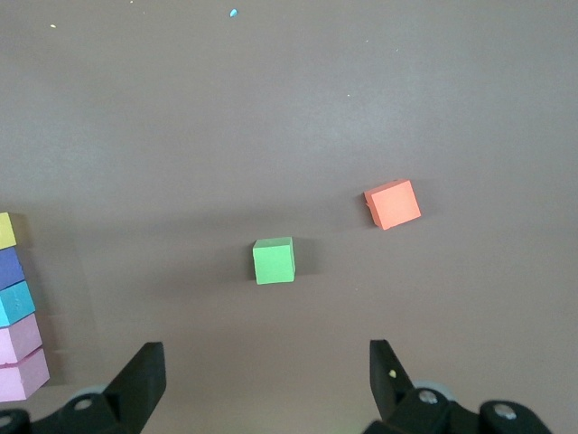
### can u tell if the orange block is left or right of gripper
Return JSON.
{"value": "right"}

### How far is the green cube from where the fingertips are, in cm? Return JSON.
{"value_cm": 38.5}

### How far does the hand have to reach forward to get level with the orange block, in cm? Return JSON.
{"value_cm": 37.1}

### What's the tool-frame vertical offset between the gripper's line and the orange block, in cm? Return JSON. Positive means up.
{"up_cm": 4.0}

